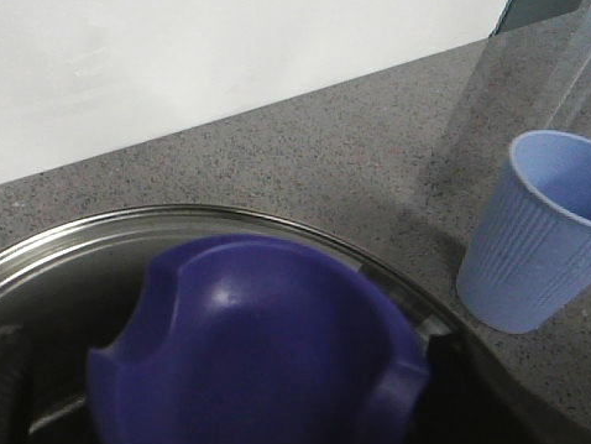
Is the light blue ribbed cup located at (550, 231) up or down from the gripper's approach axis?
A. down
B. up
A
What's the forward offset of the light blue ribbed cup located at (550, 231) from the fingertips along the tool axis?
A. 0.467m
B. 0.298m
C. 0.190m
C
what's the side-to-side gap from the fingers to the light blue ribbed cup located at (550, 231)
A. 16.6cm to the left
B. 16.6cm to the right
B
